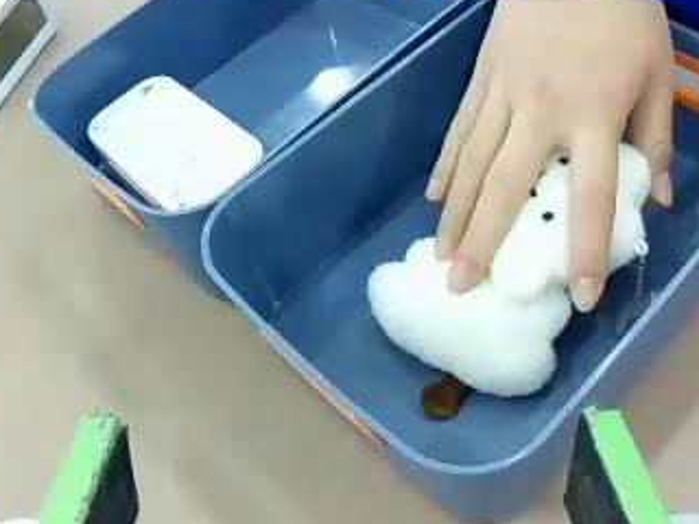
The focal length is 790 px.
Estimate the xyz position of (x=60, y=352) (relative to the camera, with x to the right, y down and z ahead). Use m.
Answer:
(-0.178, 0.057, 0.465)

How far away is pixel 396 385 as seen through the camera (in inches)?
16.64

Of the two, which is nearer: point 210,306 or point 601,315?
point 601,315

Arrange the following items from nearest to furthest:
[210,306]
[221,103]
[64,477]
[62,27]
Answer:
[64,477] < [210,306] < [221,103] < [62,27]

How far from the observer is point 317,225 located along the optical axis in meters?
0.452

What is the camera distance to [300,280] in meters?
0.464

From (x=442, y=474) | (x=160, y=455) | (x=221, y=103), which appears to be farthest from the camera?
(x=221, y=103)

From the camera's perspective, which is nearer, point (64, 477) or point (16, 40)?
point (64, 477)

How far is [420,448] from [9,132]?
0.413 m

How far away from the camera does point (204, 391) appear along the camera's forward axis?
43.9 cm

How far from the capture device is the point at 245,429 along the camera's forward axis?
0.424m

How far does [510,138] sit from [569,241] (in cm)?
5.7

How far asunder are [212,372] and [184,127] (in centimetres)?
15.1

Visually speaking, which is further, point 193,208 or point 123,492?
point 193,208

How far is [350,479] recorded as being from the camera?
40.0 cm

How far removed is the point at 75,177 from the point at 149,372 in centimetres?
17.9

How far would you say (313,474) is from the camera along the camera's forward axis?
404mm

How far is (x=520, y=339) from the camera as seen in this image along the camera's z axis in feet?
1.235

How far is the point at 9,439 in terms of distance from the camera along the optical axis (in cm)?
43.4

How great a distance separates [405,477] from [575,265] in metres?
0.137

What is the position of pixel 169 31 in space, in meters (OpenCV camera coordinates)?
(-0.128, -0.164, 0.538)

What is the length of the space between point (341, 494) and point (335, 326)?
0.320 ft

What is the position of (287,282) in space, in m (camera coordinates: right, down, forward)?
(-0.036, 0.012, 0.455)
